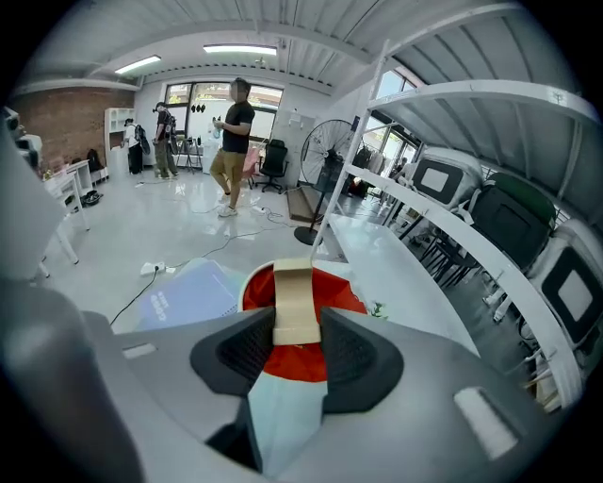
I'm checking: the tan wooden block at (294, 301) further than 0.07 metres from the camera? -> Yes
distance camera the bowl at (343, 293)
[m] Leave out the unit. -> 0.21
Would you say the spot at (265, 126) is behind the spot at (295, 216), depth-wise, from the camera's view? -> Yes
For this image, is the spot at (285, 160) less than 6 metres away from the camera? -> Yes
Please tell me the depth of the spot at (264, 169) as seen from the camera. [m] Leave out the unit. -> 2.96
